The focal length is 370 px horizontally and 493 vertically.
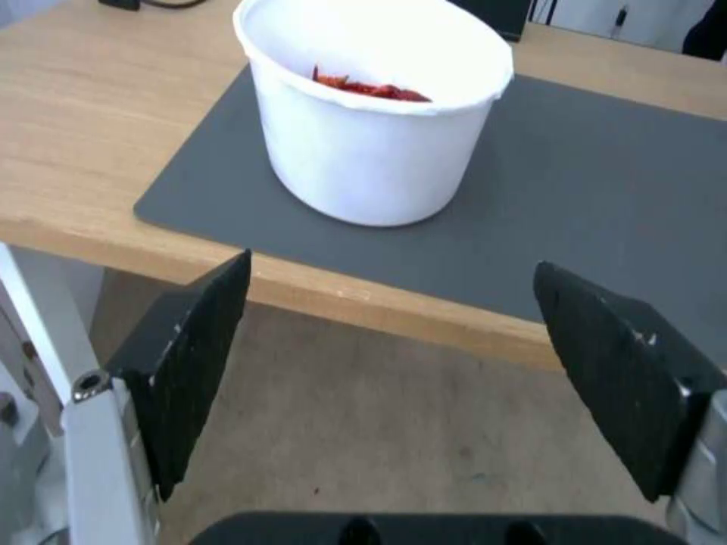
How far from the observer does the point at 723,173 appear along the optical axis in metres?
0.454

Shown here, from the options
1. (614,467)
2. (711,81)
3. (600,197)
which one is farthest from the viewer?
(614,467)

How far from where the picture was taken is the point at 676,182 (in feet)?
1.395

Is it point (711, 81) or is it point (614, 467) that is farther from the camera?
point (614, 467)

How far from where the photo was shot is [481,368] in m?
1.248

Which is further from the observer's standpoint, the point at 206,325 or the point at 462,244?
the point at 462,244

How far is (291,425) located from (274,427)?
49 millimetres

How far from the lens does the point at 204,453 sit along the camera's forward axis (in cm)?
103.2

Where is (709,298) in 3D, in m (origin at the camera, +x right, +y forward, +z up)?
(0.305, 0.319, -0.015)

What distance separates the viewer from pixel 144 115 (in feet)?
1.213

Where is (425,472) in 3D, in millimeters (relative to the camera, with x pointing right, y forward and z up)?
(182, 1036, -414)

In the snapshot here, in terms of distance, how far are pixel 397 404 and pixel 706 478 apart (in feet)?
3.650

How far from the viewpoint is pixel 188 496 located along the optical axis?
97.0 centimetres

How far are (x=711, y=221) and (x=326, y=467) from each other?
3.010 feet

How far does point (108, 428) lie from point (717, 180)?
2.025ft

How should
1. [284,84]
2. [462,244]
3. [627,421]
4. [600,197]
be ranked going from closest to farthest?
[627,421], [284,84], [462,244], [600,197]

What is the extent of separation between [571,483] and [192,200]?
3.799 feet

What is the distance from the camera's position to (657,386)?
80 millimetres

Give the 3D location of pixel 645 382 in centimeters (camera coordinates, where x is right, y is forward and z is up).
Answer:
(6.5, 8.3, -1.8)

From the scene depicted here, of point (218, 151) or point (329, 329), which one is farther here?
point (329, 329)

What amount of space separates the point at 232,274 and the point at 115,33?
0.505 m

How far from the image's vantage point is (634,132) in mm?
493

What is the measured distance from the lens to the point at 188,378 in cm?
9.1
